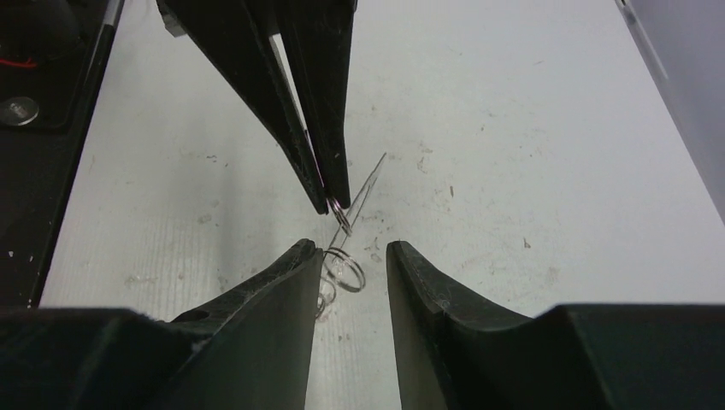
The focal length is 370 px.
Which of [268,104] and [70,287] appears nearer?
[268,104]

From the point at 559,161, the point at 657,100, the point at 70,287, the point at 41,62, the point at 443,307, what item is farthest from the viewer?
the point at 657,100

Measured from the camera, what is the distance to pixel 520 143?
17.07 inches

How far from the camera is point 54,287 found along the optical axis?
10.87 inches

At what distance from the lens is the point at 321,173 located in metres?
0.142

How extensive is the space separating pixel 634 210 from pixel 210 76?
0.498m

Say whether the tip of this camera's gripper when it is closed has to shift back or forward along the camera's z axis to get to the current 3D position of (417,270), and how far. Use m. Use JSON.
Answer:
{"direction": "back", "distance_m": 0.043}

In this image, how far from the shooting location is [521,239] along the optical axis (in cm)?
37.9

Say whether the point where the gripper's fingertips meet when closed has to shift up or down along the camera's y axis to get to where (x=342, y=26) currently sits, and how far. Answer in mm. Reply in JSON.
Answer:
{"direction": "up", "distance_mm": 68}

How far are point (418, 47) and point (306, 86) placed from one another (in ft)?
1.305

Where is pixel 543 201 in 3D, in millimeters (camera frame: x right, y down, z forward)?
(201, -4, 405)

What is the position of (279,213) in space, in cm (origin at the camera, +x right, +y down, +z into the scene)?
(-7.3, 0.9, 33.6)

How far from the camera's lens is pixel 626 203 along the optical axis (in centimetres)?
43.0

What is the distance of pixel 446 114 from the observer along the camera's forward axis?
427mm

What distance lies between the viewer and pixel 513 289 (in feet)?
1.159

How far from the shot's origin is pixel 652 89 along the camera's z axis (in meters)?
0.531

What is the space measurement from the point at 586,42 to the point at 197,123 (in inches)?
21.78

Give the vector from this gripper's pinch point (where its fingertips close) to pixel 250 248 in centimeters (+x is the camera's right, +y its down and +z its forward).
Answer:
(-9.1, 2.0, 16.9)

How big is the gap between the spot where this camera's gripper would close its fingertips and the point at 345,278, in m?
0.182

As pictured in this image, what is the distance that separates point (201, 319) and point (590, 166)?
19.18 inches

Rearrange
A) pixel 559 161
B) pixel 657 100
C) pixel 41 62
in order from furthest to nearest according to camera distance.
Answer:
pixel 657 100 → pixel 559 161 → pixel 41 62

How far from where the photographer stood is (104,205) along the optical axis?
0.308 metres

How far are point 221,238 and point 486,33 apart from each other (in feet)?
1.426

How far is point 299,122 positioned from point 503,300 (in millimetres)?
296

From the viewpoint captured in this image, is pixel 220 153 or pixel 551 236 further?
pixel 551 236

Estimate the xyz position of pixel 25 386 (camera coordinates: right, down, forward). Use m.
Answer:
(-0.027, 0.015, 0.030)
